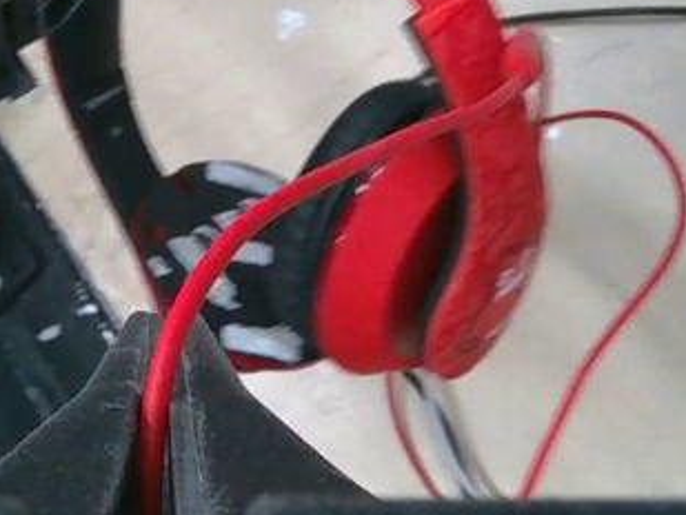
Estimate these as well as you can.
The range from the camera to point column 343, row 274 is 0.261 m.
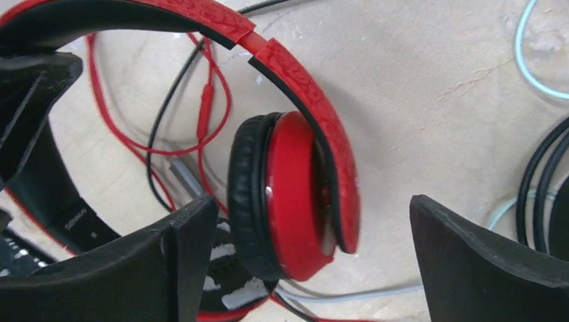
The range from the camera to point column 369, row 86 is 0.264 m.
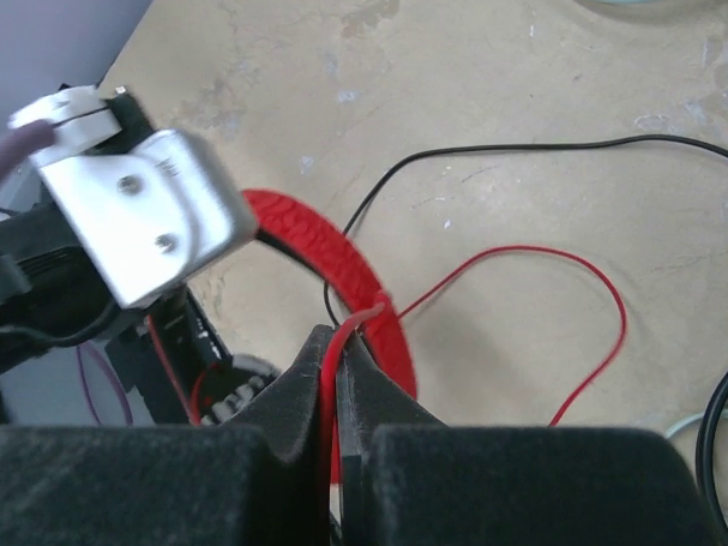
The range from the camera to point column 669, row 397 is 0.328 m.
